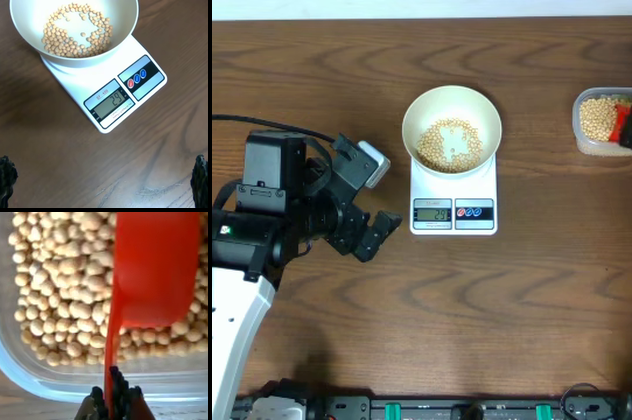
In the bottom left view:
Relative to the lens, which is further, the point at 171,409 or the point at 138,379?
the point at 171,409

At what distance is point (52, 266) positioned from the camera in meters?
0.154

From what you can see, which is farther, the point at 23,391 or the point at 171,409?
the point at 23,391

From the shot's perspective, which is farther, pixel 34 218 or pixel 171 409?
pixel 171 409

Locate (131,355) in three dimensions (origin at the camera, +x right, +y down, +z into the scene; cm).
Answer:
(1.2, 1.8, 14.9)

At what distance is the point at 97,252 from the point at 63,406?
0.120 metres

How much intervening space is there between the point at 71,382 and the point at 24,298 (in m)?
0.046

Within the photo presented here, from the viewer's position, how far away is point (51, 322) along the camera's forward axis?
6.05 inches

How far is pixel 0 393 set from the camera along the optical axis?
23.8cm

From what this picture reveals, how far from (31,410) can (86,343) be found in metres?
0.105

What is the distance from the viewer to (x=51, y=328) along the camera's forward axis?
6.03 inches

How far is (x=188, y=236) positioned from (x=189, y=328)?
0.147ft

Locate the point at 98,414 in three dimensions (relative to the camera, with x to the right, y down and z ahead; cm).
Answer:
(-0.1, 2.4, 8.3)

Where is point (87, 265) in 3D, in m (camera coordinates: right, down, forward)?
(-0.007, -0.023, 0.150)

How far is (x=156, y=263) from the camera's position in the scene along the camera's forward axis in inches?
4.42

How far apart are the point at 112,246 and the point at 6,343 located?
6.5cm

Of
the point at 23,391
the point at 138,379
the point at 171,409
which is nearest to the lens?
the point at 138,379

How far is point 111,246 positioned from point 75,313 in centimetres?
3.4

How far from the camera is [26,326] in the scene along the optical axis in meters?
0.157

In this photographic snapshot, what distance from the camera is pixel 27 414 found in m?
0.233

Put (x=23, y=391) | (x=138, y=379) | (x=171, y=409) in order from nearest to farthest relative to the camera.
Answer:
(x=138, y=379) < (x=171, y=409) < (x=23, y=391)

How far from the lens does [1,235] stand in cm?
15.4

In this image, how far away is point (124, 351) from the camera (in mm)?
151
